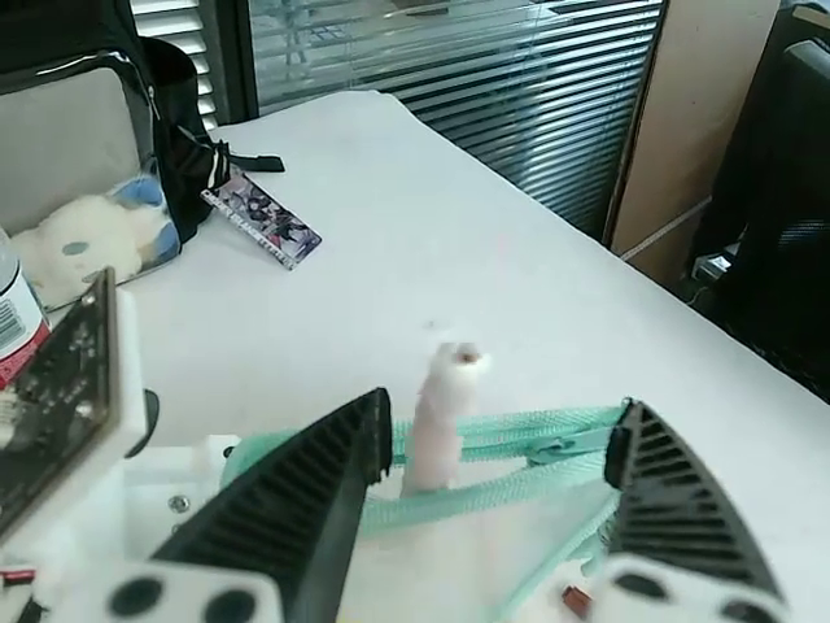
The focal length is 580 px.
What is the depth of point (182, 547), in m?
0.083
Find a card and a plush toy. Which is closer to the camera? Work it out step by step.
Card: at (261, 221), depth ≈ 52.0 cm
Plush toy: at (78, 234), depth ≈ 41.4 cm
Comparison: 41.4 < 52.0
Answer: plush toy
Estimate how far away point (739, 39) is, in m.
1.051
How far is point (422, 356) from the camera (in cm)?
45.6
